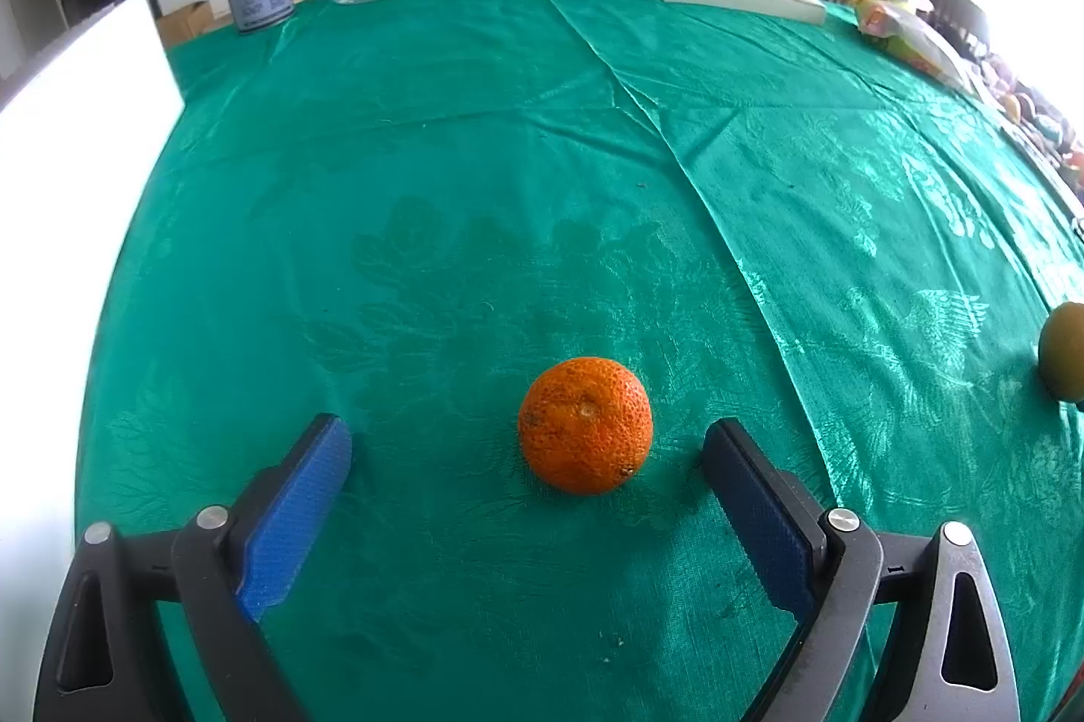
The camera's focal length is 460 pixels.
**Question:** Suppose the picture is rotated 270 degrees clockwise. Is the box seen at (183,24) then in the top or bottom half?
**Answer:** bottom

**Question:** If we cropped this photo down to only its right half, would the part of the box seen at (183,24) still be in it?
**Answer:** no

